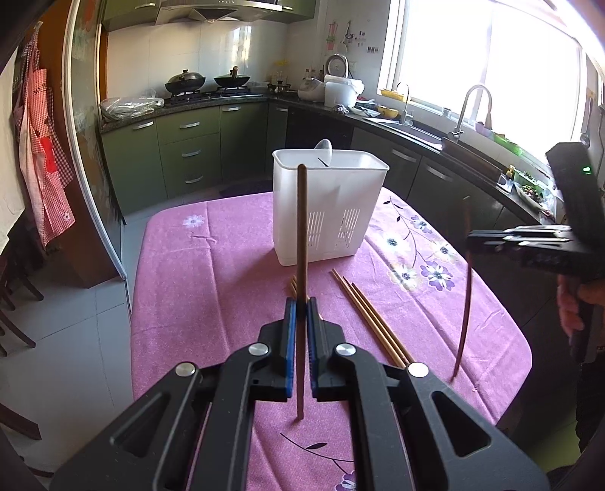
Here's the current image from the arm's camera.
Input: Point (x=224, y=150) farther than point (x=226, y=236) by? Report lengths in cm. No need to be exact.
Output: 123 centimetres
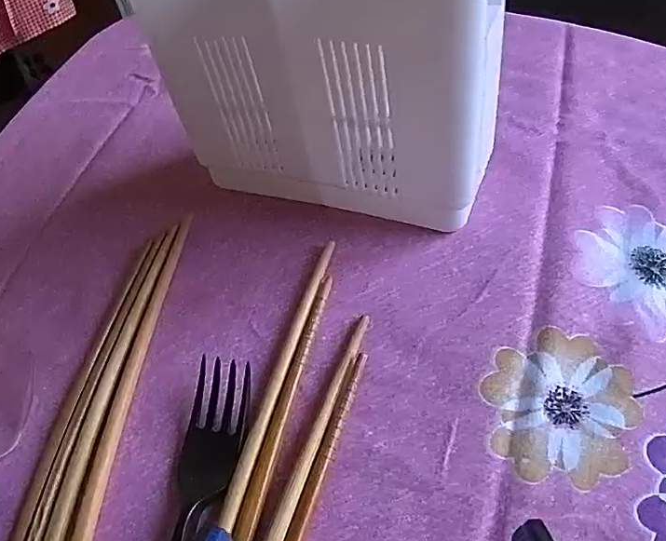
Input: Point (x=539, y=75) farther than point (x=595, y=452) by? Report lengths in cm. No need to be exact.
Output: 14 centimetres
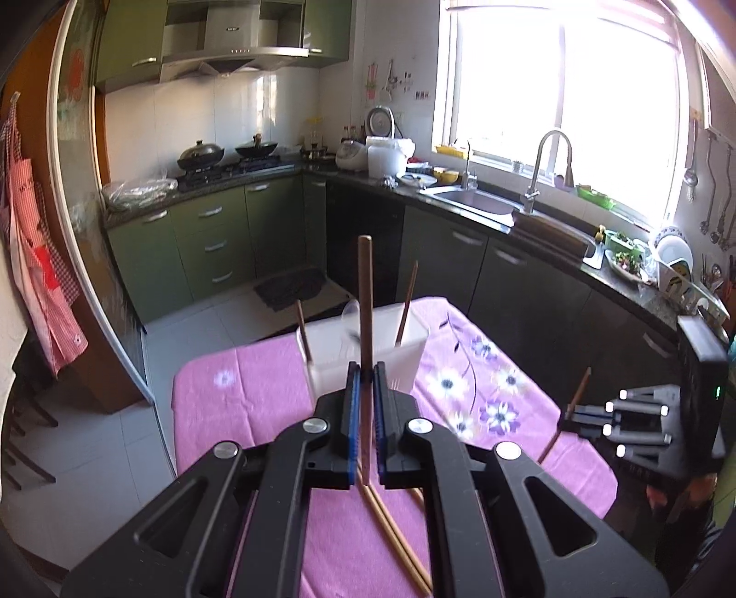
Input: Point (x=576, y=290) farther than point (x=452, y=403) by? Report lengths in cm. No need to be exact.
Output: 29 centimetres
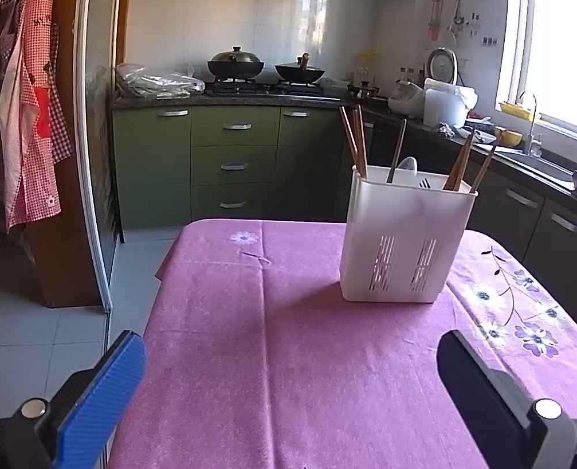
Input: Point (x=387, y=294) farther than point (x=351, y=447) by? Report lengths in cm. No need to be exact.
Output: 17 centimetres
